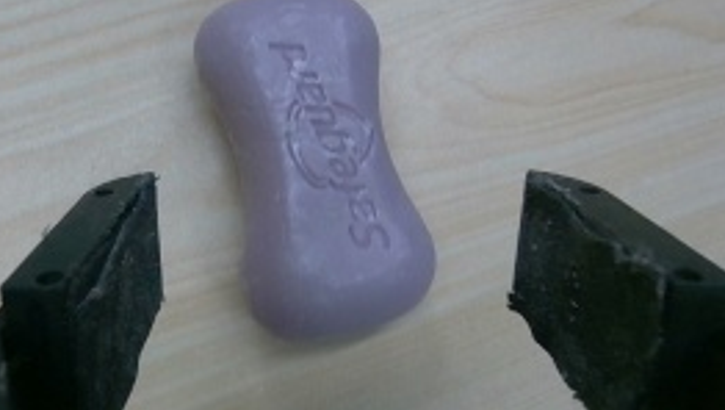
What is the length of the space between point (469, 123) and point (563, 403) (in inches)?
3.58

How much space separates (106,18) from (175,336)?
0.10 metres

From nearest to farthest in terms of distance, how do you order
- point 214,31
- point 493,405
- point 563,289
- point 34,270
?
point 34,270 → point 563,289 → point 214,31 → point 493,405

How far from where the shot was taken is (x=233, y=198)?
0.17m

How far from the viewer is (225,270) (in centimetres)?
16.8

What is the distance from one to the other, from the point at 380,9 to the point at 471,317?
102mm

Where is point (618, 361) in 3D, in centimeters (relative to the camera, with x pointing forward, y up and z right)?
(8.2, -2.0, 3.2)

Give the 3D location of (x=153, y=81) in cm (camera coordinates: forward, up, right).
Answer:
(16.9, 3.6, -6.1)

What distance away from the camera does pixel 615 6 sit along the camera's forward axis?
0.744 feet

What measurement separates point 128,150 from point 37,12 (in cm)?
4.9

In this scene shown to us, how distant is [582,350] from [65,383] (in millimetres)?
69

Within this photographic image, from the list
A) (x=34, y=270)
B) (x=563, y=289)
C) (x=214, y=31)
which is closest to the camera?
(x=34, y=270)

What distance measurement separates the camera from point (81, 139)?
0.526 ft

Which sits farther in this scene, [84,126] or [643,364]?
[84,126]

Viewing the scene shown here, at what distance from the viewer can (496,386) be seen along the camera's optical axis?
7.42 inches

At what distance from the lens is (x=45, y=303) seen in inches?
2.53

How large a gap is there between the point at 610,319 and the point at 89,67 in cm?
14.7

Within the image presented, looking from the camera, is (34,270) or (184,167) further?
(184,167)

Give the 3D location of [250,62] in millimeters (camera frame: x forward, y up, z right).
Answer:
(151, 37, -29)

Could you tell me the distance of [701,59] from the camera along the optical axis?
23.6 centimetres

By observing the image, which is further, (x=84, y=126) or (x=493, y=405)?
(x=493, y=405)

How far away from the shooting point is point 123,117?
0.541 feet

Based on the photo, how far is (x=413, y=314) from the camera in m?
0.18
